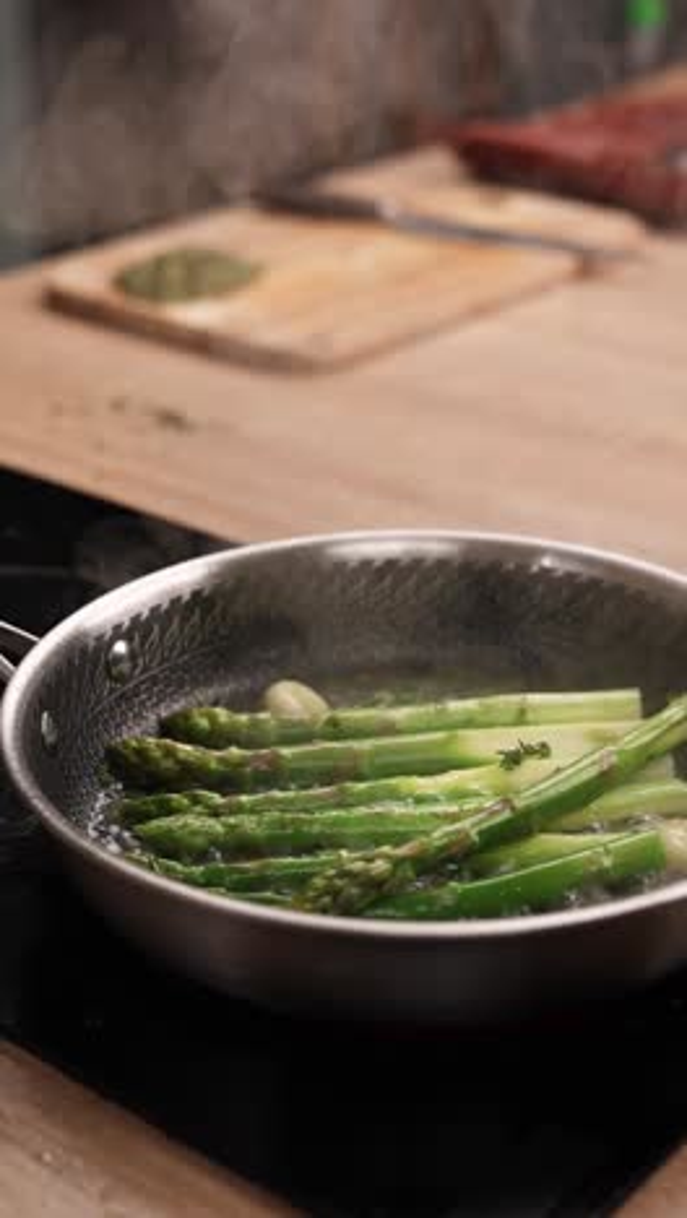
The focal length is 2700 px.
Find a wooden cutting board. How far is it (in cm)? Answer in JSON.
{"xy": [344, 269], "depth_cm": 165.0}
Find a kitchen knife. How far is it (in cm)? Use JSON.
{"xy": [420, 222], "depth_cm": 170.3}
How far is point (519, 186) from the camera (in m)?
1.845
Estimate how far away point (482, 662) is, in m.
1.213
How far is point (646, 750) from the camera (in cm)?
108.3
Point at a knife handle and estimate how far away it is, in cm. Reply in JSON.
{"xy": [321, 204], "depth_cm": 174.2}
